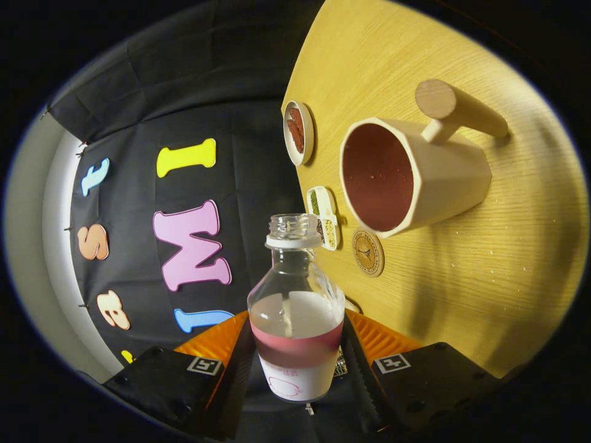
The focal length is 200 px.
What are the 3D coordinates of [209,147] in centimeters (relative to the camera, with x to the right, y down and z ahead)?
(-37.0, -36.7, 75.5)

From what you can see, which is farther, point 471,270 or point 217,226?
point 217,226

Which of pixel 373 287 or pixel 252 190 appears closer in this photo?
pixel 373 287

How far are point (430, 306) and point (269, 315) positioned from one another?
23.0 cm

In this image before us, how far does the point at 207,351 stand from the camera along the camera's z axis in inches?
3.09

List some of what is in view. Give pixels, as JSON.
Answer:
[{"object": "round brown coaster", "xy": [369, 252]}, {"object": "cream cup", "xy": [412, 175]}, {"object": "wooden table", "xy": [492, 258]}]

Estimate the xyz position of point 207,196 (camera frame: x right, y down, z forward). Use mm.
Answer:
(-338, -112, 717)

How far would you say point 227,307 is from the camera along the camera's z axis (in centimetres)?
65.7

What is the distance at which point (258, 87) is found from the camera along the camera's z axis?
776 mm

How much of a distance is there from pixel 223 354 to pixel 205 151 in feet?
2.836

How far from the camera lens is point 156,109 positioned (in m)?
0.704

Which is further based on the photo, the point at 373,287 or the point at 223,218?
the point at 223,218

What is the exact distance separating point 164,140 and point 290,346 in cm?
103.3

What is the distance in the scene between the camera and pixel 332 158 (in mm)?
450

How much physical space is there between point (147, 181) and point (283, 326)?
915 millimetres

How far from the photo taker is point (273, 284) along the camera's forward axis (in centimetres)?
11.1

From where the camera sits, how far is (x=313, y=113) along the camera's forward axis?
0.473 metres

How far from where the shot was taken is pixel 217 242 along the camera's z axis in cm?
69.1
